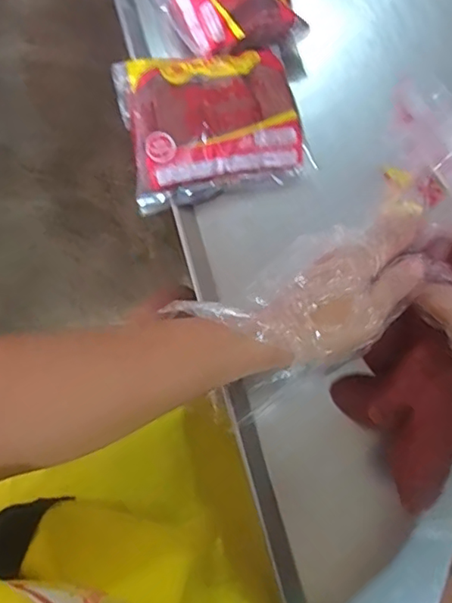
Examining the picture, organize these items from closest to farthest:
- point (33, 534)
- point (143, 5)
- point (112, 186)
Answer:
point (33, 534)
point (143, 5)
point (112, 186)

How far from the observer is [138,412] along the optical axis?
1.075 ft

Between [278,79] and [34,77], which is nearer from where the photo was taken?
[278,79]

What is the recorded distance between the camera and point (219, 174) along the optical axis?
44.7 centimetres

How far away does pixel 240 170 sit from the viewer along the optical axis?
0.45 meters

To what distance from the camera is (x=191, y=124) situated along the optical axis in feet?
1.42

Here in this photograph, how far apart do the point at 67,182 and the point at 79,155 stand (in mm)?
72

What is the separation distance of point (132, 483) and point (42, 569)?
119 millimetres

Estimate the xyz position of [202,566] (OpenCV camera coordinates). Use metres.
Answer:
(-0.019, 0.218, 0.439)

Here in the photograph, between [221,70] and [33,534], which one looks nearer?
[33,534]

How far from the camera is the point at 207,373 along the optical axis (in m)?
0.34

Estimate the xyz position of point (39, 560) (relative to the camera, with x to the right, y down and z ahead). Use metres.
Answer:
(-0.125, 0.173, 0.360)

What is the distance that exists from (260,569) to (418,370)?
24.2 centimetres

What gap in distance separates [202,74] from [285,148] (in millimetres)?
85

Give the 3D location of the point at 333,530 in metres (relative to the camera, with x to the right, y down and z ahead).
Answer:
(0.090, 0.192, 0.444)

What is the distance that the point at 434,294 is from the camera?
0.36m

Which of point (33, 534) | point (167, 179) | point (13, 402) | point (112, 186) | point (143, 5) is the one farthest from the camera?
point (112, 186)

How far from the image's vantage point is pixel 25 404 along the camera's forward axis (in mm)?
281

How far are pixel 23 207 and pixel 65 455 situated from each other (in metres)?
1.19

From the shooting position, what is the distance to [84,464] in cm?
45.6

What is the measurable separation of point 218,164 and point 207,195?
2.6 centimetres

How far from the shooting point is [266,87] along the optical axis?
44.6cm

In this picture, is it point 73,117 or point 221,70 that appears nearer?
point 221,70
